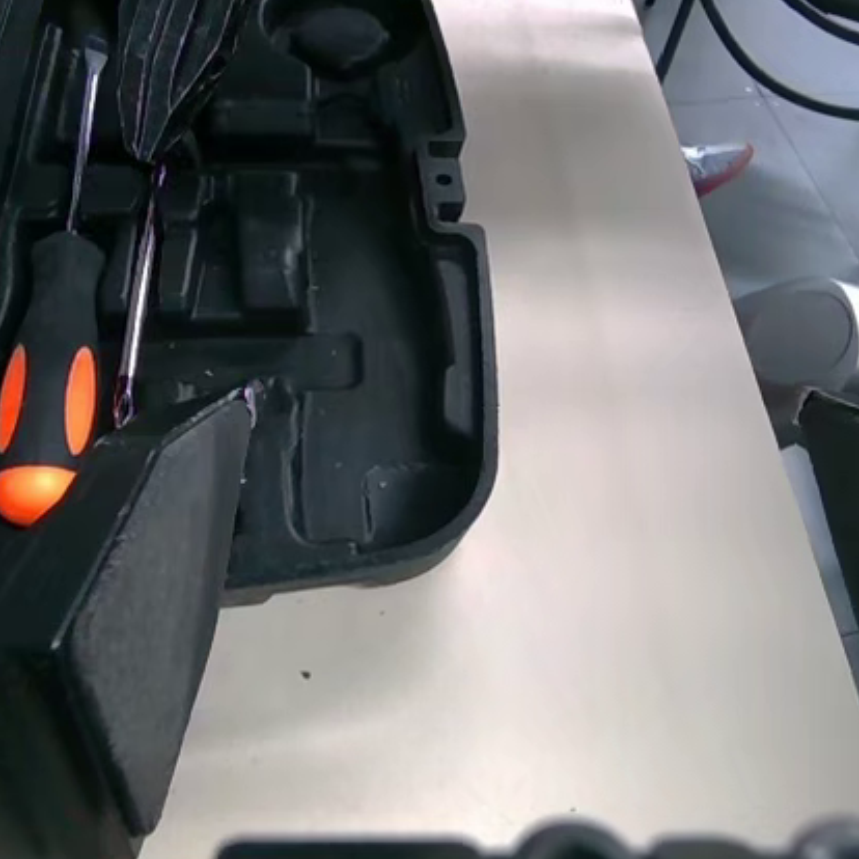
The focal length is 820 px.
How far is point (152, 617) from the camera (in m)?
0.070
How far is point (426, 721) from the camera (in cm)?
18.9
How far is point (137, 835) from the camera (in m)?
0.068
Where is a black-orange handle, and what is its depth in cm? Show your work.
Position in the image: (50, 384)
Opposite edges: (7, 372), (95, 387)
Size in pixels = √((95 − 7)² + (387 − 372)²) = 89 px
Physical size ≈ 2.0 cm
Distance = focal length × physical size / size in pixels = 820 × 2.0 / 89 = 18.4 cm
